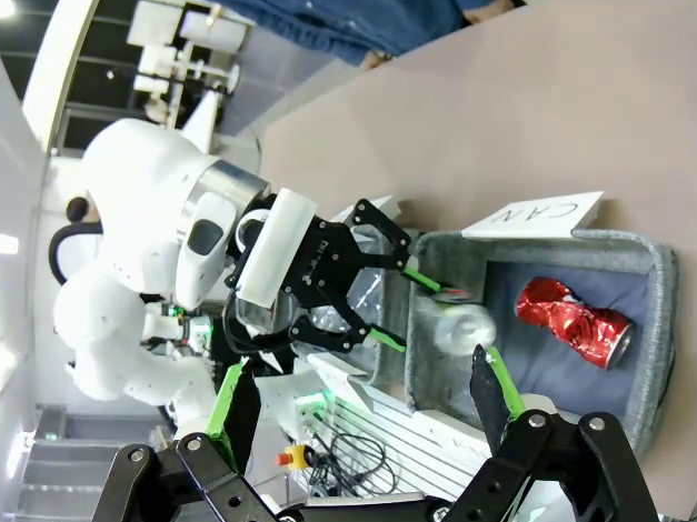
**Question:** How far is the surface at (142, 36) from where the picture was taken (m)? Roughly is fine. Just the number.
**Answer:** 4.0

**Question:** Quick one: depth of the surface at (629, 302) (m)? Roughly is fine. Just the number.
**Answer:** 0.3

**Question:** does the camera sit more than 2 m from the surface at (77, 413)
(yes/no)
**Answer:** Yes

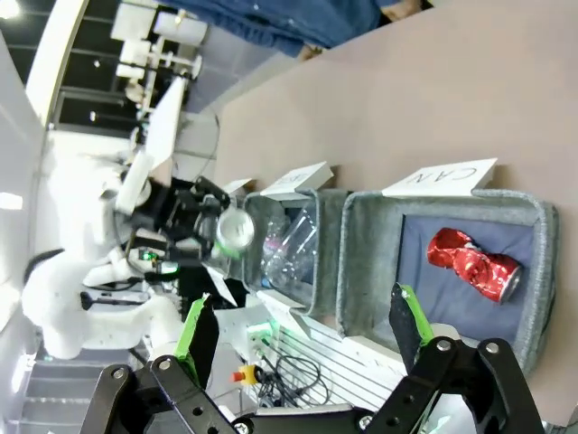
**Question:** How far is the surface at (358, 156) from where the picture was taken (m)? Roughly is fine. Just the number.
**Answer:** 0.6

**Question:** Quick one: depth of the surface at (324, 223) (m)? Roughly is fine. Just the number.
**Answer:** 0.5

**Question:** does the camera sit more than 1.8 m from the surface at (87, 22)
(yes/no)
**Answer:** Yes

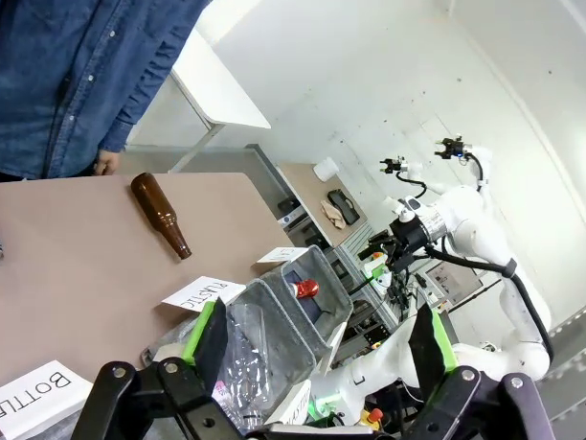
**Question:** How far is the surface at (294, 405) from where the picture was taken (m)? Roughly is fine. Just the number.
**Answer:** 0.5

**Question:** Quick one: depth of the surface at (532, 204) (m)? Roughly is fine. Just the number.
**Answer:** 2.9

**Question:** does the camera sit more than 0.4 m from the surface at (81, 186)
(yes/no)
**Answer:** Yes

